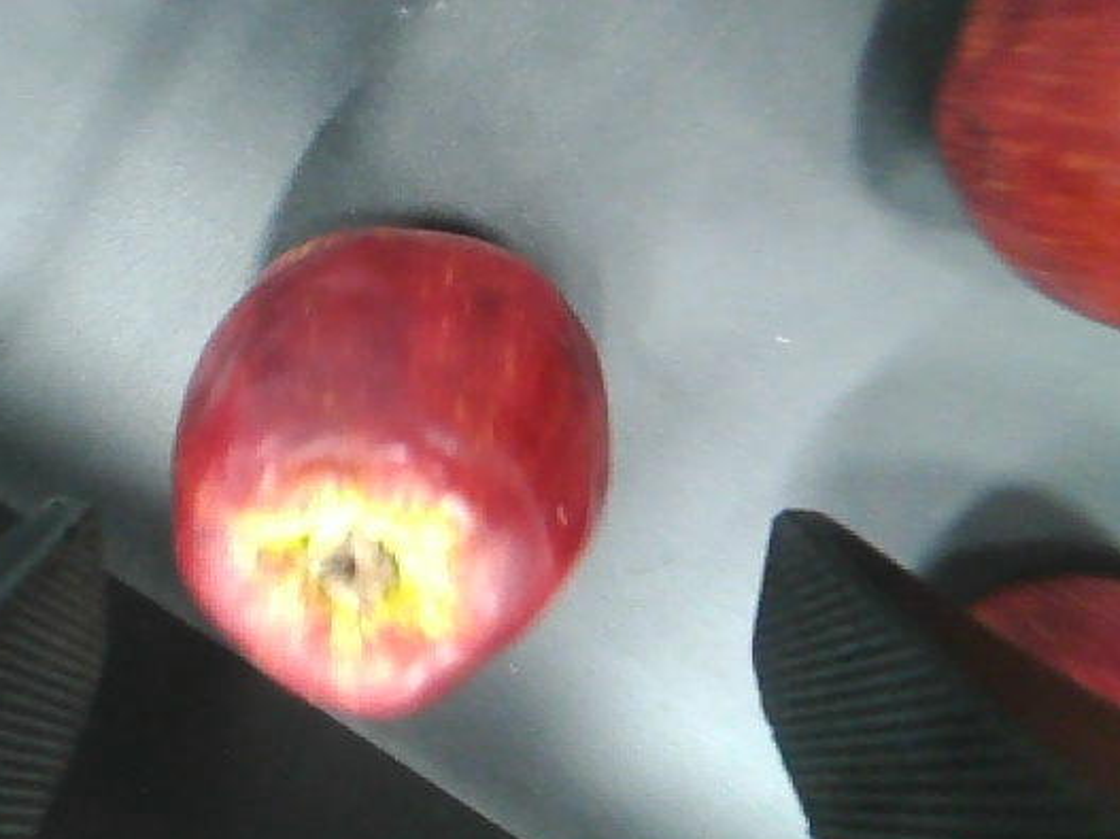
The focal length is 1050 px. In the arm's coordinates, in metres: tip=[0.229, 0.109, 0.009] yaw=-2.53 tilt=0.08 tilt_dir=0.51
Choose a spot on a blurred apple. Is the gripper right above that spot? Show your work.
Blurred apple: pixel (394, 461)
Going straight down, the gripper lands at: (466, 431)
Offset right in the picture ≈ -0.010 m
Offset up in the picture ≈ -0.004 m
Picture right, in the arm's axes = (cos(yaw), sin(yaw)) = (cos(-2.53), sin(-2.53)) = (-0.819, -0.574)
Picture up, in the arm's axes = (-sin(yaw), cos(yaw)) = (0.574, -0.819)
Move = offset right · picture right + offset up · picture up = -0.010 · (-0.819, -0.574) + (-0.004) · (0.574, -0.819) = (0.006, 0.009) m
Target = tip + move = (0.229, 0.109) + (0.006, 0.009) = (0.235, 0.118) m
Length of the move = √(0.006² + 0.009²) = 0.011 m
Lined up (within 0.02 m)? 0.011 < 0.02, so yes
